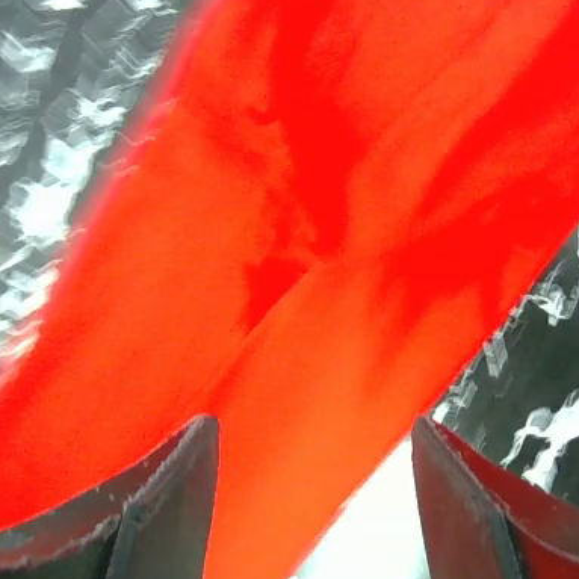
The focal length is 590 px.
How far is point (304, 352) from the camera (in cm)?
31.2
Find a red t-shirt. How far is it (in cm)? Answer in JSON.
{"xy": [360, 210], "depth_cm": 30.3}
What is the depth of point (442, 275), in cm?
29.8
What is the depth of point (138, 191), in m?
0.344
